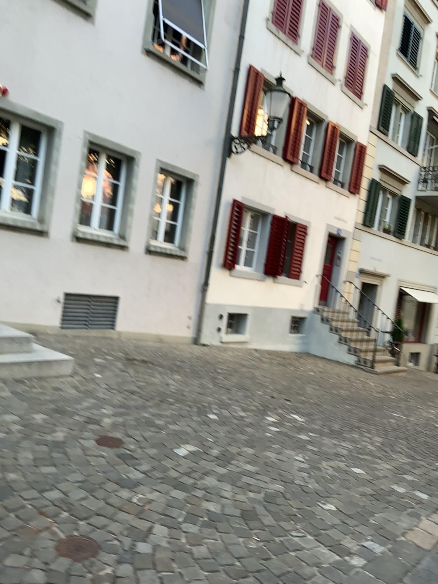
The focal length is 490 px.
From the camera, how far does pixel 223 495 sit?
284 cm

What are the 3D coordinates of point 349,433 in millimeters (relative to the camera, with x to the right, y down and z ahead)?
(1280, 1446, 4777)

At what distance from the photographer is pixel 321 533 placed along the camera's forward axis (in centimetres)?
263

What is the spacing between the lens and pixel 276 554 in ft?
7.69

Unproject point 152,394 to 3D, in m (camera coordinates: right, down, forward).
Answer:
(-0.63, 1.06, 4.73)

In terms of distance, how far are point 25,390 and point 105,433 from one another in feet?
3.09

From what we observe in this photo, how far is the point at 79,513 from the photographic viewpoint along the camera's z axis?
234 centimetres

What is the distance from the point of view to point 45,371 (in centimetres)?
456

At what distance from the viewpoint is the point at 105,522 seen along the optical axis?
7.55 feet

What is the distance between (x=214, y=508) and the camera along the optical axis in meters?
2.65

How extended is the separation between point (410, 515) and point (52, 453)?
7.48ft

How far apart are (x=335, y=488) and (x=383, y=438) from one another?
1.78 metres

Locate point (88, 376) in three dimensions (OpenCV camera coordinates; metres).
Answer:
(-1.28, 0.90, 4.83)

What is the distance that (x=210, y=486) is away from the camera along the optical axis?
9.60ft

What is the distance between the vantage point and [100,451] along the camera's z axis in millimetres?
3088
